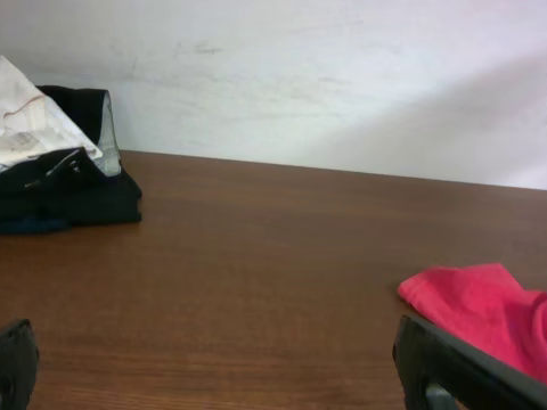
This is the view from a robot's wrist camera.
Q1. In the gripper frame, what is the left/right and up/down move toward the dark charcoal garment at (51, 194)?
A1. It's 0.183 meters to the left and 0.093 meters down.

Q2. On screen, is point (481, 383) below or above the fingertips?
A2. Point (481, 383) appears below the fingertips in the camera image.

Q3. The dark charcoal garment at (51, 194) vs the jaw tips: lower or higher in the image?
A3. The dark charcoal garment at (51, 194) is higher in the image.

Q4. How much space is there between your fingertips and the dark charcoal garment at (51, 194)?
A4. The gap is 0.360 meters.

